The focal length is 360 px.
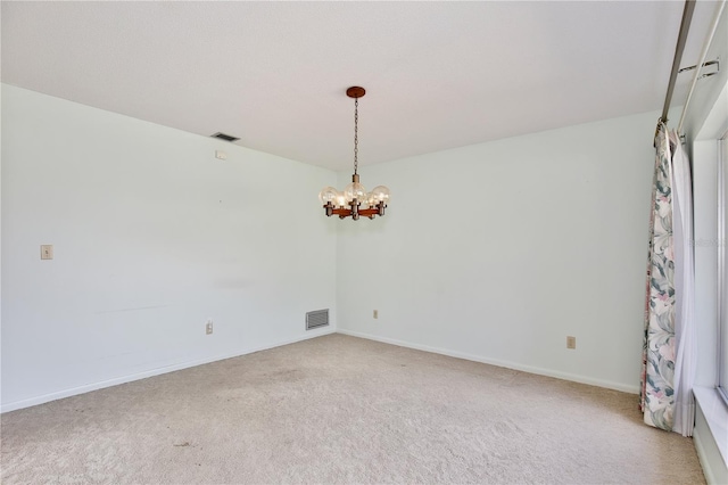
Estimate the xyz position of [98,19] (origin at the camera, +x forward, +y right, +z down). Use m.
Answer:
(1.91, -1.41, -1.18)

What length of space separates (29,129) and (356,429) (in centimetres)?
336

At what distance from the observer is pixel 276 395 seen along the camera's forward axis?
9.86 feet

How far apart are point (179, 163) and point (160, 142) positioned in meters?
0.25

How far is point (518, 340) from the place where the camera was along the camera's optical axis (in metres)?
3.73

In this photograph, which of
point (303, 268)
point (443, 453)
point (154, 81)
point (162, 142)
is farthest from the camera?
point (303, 268)

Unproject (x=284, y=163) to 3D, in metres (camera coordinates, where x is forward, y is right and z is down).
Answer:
(4.75, -1.04, -1.04)

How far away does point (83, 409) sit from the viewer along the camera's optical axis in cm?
272

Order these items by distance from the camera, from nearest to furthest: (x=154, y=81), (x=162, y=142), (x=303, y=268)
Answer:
1. (x=154, y=81)
2. (x=162, y=142)
3. (x=303, y=268)

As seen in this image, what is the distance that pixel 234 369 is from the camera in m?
3.67

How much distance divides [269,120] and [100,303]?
7.20 ft

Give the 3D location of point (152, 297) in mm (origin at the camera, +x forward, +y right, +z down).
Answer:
(3498, -2049, 536)

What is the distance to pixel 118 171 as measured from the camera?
3277 mm

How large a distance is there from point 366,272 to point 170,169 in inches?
107

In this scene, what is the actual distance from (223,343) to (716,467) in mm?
4030

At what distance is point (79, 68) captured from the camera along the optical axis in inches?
95.8

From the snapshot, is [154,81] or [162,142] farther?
[162,142]

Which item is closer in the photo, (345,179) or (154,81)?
(154,81)

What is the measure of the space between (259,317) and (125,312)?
1466 mm

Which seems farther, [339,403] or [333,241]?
[333,241]

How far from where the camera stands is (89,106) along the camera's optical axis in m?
3.07

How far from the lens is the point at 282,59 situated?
227cm

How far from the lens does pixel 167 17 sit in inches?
74.0
